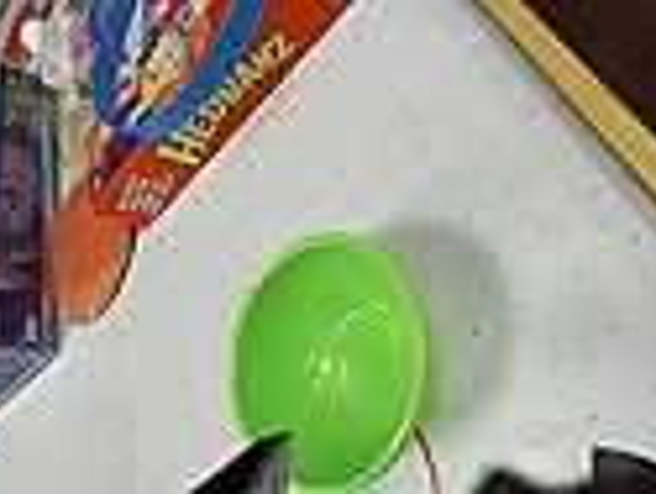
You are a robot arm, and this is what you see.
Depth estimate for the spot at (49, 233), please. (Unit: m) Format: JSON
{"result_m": 0.550}
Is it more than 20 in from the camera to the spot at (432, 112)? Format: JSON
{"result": false}
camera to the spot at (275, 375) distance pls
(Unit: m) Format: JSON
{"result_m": 0.253}
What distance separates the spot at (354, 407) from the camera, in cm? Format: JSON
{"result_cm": 24.5}
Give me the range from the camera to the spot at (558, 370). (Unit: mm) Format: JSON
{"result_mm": 188}
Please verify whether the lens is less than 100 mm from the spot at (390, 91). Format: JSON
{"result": false}
